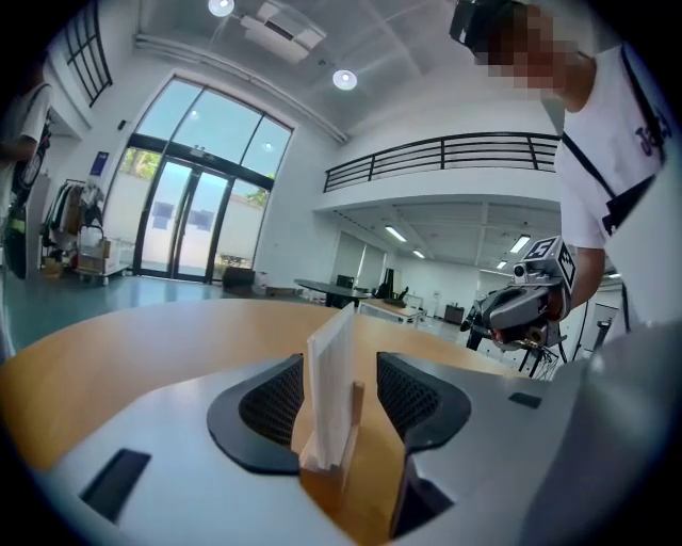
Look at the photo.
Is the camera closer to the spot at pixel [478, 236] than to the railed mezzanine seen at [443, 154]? nope
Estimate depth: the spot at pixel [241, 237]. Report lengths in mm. 3055 mm
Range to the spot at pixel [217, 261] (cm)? 282.9 cm
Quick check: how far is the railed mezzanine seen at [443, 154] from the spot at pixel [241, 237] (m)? 4.007 m
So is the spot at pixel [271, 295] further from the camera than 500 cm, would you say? nope
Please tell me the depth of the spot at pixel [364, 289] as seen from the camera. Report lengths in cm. 600.0 cm
